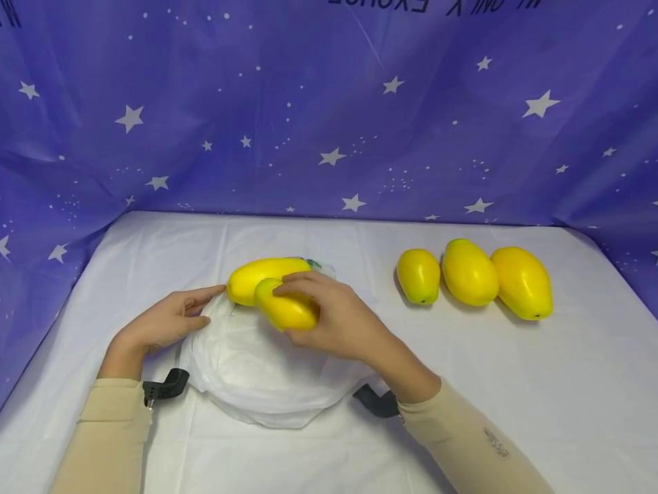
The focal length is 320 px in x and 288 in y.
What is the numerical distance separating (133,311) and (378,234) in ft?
1.603

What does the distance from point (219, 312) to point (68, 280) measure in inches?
10.77

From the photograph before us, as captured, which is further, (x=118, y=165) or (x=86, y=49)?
(x=118, y=165)

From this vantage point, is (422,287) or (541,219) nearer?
(422,287)

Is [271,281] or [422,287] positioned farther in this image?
[422,287]

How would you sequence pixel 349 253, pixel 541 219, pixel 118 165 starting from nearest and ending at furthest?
pixel 118 165 < pixel 349 253 < pixel 541 219

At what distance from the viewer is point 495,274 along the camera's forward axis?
57.0 centimetres

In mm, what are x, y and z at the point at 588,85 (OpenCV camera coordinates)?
(366, -256, 510)

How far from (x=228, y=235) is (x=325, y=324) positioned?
1.191 ft

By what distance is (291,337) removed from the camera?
37.0 centimetres

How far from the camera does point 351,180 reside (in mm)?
602

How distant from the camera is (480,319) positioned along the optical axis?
57.4 cm

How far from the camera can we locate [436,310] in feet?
1.890

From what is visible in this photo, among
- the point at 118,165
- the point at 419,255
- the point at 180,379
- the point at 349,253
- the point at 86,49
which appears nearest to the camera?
the point at 86,49

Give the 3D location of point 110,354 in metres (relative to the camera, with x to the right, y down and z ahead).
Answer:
(-0.259, 0.142, 0.353)

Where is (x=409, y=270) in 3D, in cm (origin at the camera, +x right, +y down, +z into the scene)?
(13.4, 4.4, 57.0)

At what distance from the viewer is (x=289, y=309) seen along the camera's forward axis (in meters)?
0.399

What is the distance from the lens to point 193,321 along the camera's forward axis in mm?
430

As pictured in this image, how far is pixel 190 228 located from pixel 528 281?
0.614m

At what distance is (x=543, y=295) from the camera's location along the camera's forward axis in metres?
0.553

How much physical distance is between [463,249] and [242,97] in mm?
464

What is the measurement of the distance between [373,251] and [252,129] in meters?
0.334

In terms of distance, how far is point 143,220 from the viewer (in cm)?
62.0
